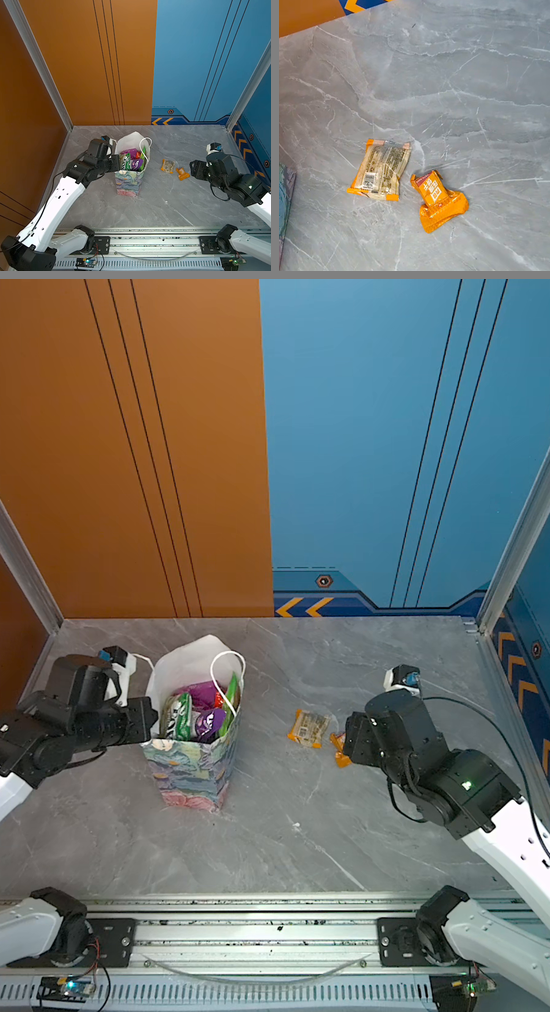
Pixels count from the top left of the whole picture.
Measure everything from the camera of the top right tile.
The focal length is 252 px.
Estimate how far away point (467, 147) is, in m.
0.377
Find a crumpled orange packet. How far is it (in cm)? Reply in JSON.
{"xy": [439, 200], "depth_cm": 34.2}
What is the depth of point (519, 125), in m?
0.364
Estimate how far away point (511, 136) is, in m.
0.363
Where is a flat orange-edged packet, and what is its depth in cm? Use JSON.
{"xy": [383, 169], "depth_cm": 37.5}
